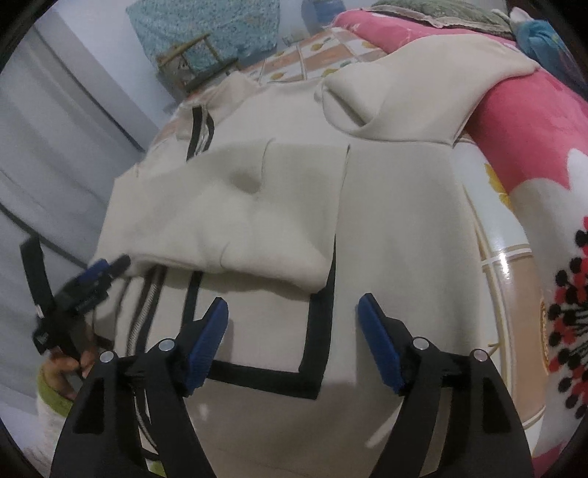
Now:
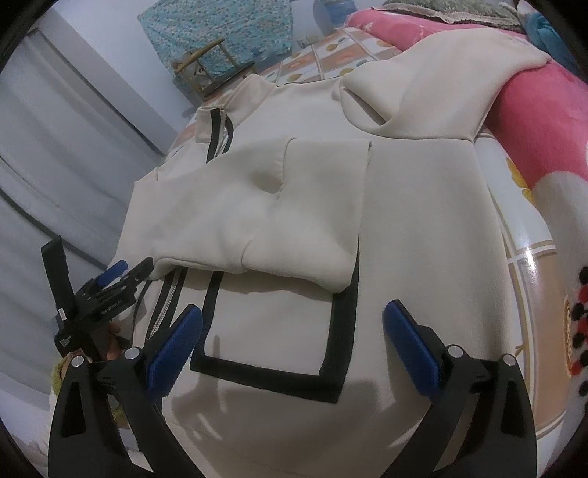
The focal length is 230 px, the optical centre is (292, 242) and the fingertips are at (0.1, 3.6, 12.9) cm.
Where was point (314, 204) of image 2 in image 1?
[291, 206]
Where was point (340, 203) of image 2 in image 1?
[316, 206]
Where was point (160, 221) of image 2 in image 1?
[140, 220]
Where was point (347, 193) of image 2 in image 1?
[324, 196]
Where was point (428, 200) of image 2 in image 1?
[404, 202]
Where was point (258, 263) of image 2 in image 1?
[237, 263]
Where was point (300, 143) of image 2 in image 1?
[280, 145]
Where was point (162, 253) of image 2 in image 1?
[142, 252]
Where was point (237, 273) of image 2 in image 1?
[217, 272]
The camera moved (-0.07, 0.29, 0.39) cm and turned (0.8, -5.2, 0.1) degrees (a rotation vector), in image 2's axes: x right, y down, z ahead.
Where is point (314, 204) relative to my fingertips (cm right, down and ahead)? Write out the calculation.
In image 1: (291, 206)
Lens distortion: small
Without the rotation = (291, 206) rotated by (-0.8, 5.2, -0.1) degrees = (312, 209)
Disparity in y = 209 - 204 = 5 px, too small to triangulate
Depth by eye: about 14.6 cm
Right of the camera = (x - centre x) * depth / focal length = (314 - 292) * 14.6 / 230 = 1.4 cm
Down from the camera = (y - centre y) * depth / focal length = (204 - 242) * 14.6 / 230 = -2.4 cm
From the fingertips = (right, down, depth) - fingertips = (1.4, -2.4, 14.6) - (0.1, 3.6, 12.9) = (1.3, -6.0, 1.7) cm
Between the fingers? no
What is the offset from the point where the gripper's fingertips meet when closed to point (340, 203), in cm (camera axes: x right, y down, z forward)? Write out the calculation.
In image 1: (316, 206)
Lens distortion: small
Without the rotation = (316, 206) rotated by (-0.8, 5.2, -0.1) degrees = (337, 209)
Disparity in y = 209 - 203 = 6 px, too small to triangulate
Depth by eye: about 13.8 cm
Right of the camera = (x - centre x) * depth / focal length = (340 - 292) * 13.8 / 230 = 2.9 cm
Down from the camera = (y - centre y) * depth / focal length = (203 - 242) * 13.8 / 230 = -2.3 cm
From the fingertips = (right, down, depth) - fingertips = (2.9, -2.3, 13.8) - (0.1, 3.6, 12.9) = (2.8, -5.9, 0.9) cm
Between the fingers? no
